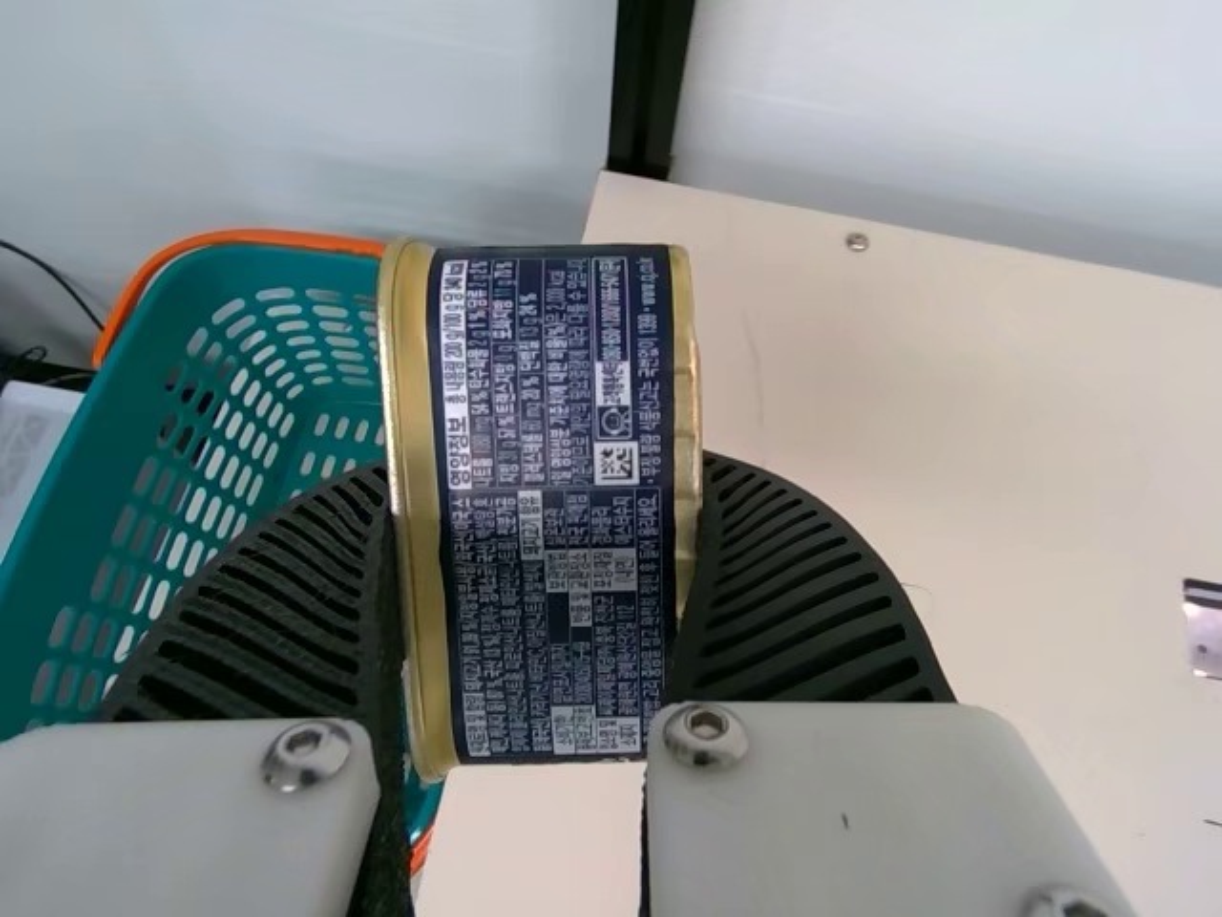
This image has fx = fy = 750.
- What depth would a depth sensor at the camera report for the can near <541, 373>? Report lengths in mm.
- 111mm
- Does the can near <541, 373> measure wider than 30mm across?
- Yes
- what is distance of the teal basket near <235, 396> to the camera
Report lengths in mm.
- 580mm
- real length of the can near <541, 373>? Report lengths in mm.
- 81mm
